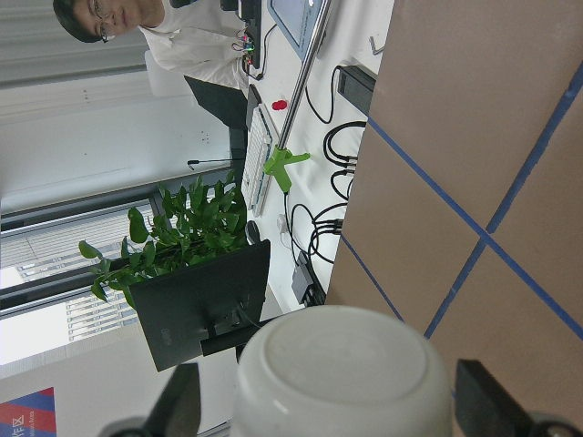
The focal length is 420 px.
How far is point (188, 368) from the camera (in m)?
0.14
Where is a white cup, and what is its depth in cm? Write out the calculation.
Pixel: (326, 370)
Edge pixels: (238, 371), (445, 371)
Size in the image = 445 − 238 = 207 px
Physical size ≈ 7.6 cm
Depth = focal length × physical size / size in the image = 420 × 7.6 / 207 = 15.4 cm
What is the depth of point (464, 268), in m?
0.49
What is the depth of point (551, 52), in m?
0.34
